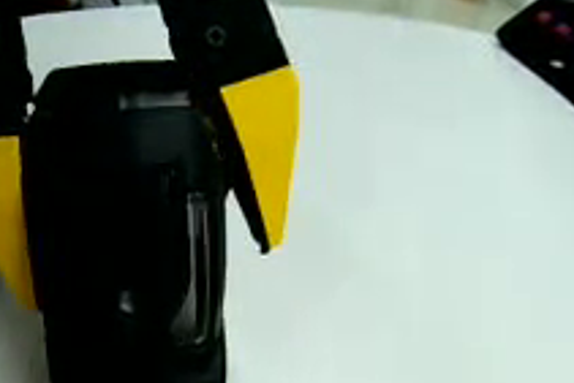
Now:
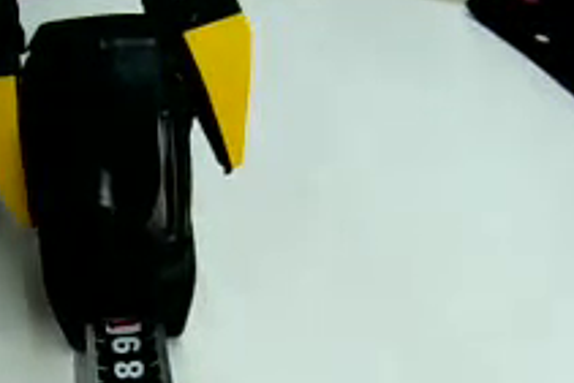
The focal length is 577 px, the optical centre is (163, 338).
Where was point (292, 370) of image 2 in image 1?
out of view
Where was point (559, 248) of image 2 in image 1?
out of view
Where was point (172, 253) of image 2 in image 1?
[200, 358]
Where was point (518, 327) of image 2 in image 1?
out of view
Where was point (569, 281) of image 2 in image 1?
out of view
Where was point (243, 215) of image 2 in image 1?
[273, 281]
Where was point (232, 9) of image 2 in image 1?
[278, 61]
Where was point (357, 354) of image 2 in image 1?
out of view
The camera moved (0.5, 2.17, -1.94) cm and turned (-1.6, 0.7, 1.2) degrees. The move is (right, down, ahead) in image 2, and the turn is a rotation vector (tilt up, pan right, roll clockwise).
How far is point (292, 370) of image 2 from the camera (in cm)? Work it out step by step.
Match in image 1: out of view, so can't triangulate
Estimated depth ≈ 17.7 cm
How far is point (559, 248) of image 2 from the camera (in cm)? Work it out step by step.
Match in image 1: out of view, so can't triangulate
Estimated depth ≈ 21.7 cm
